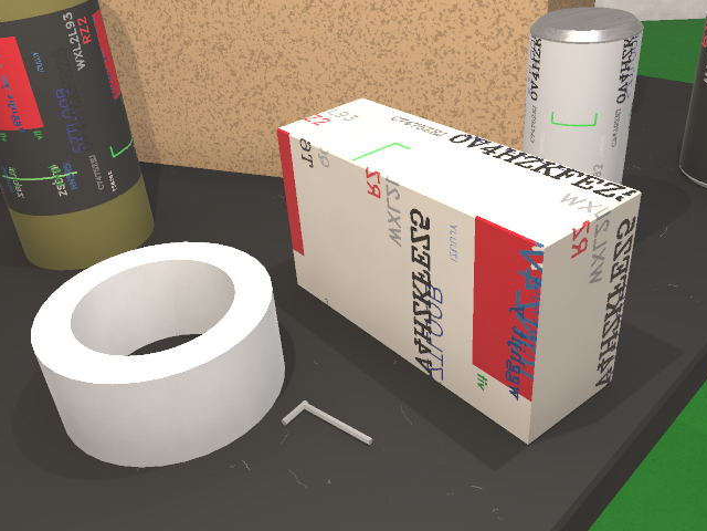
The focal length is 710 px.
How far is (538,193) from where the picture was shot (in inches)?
11.15

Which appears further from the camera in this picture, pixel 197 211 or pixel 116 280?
pixel 197 211

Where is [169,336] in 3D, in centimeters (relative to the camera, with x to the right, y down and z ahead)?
(-10.0, 3.9, 38.3)

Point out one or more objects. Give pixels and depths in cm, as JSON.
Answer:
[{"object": "box", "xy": [463, 256], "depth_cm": 28.6}, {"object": "hex key", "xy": [326, 418], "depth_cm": 32.0}]

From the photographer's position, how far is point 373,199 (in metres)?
0.320

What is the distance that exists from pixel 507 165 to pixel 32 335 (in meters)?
0.221

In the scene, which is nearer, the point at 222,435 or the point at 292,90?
the point at 222,435

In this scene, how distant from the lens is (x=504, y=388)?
0.982ft

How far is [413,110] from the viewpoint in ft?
1.552

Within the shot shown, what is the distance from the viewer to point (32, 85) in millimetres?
388

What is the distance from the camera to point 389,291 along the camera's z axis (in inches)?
13.39

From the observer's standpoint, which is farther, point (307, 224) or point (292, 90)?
point (292, 90)

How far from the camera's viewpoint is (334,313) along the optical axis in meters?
0.391

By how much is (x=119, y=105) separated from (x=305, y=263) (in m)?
0.159

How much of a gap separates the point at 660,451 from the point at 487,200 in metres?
1.076

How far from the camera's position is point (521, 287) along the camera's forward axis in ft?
0.875

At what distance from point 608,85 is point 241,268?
0.649ft

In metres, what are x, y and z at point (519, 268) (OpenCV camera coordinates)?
(0.061, 0.001, 0.264)
